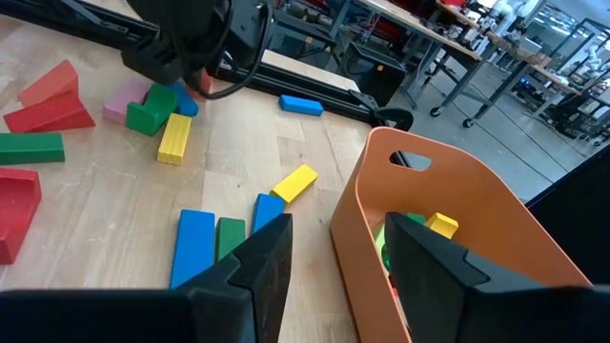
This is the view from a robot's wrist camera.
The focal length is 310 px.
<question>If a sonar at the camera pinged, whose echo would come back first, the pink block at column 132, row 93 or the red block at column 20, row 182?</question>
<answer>the red block</answer>
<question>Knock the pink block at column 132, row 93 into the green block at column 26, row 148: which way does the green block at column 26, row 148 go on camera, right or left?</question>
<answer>left</answer>
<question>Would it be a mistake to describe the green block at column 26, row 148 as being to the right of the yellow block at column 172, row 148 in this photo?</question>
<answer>yes</answer>
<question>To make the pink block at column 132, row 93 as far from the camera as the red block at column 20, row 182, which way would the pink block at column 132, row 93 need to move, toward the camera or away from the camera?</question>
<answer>toward the camera</answer>
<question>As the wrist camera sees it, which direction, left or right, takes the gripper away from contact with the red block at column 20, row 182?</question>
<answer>right</answer>
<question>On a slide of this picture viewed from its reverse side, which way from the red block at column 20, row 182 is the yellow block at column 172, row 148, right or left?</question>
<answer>left</answer>
